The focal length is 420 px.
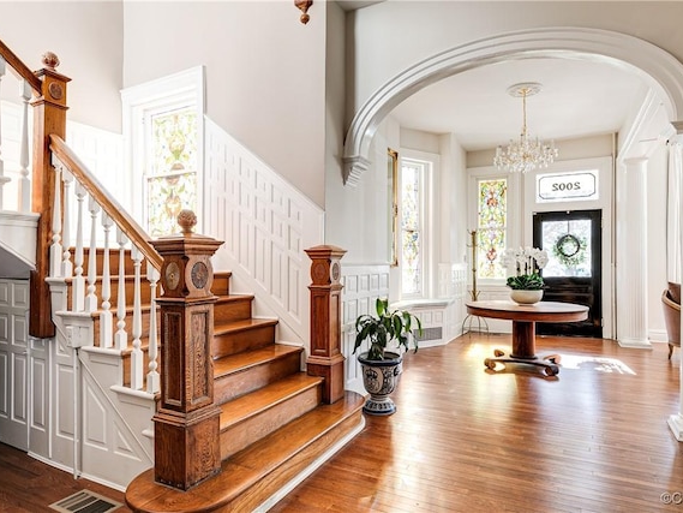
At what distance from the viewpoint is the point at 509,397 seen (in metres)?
3.69

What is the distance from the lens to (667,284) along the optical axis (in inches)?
221

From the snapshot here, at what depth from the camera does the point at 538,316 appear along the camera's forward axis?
417cm

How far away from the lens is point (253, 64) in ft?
11.8

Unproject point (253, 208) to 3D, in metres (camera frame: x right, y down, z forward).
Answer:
(-0.74, -0.41, 3.55)

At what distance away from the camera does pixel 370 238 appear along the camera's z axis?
409cm

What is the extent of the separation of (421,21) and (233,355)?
2.92 meters

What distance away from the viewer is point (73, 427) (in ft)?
8.36

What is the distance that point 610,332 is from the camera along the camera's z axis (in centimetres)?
639

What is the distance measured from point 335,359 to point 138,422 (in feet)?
4.45

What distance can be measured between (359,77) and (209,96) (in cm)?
139

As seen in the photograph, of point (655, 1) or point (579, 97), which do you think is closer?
point (655, 1)

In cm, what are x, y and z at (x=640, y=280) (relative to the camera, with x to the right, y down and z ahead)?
(429, 34, 587)

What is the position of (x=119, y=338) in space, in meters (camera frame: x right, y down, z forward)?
(-1.21, 0.45, 2.30)

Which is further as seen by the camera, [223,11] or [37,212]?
[223,11]

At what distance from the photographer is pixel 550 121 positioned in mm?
5899

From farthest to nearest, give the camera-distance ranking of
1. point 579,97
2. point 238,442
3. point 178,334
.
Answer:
point 579,97
point 238,442
point 178,334

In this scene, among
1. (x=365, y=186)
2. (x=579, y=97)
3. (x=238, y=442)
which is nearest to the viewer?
(x=238, y=442)

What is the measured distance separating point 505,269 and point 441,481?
17.8 feet

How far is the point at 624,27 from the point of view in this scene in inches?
106

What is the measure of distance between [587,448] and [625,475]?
33 centimetres

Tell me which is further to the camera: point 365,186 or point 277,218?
point 365,186

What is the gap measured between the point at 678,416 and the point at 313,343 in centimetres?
267
